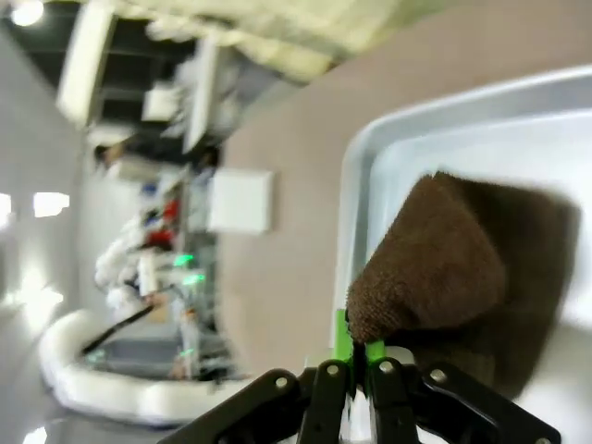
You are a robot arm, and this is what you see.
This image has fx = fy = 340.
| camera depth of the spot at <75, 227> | 489.4 cm |
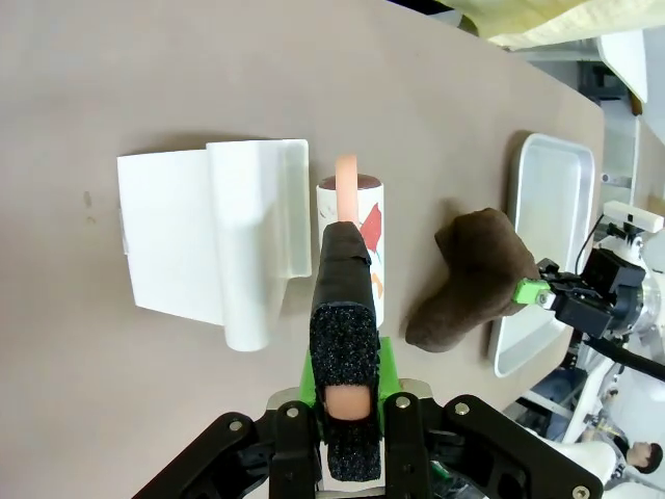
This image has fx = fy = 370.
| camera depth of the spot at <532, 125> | 46.4 cm |
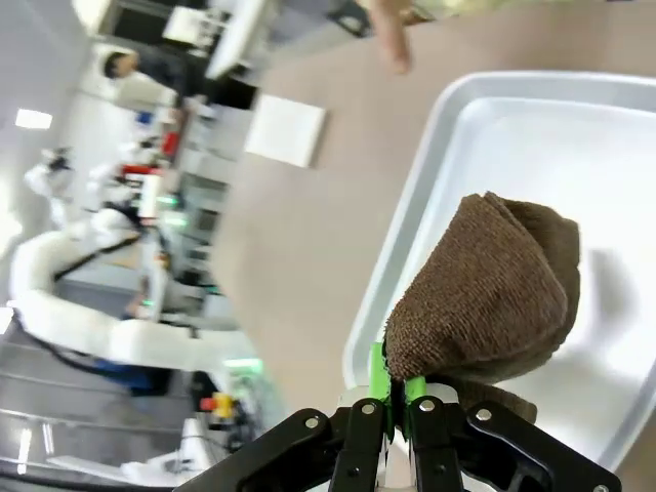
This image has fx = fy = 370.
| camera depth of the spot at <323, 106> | 62.9 cm |
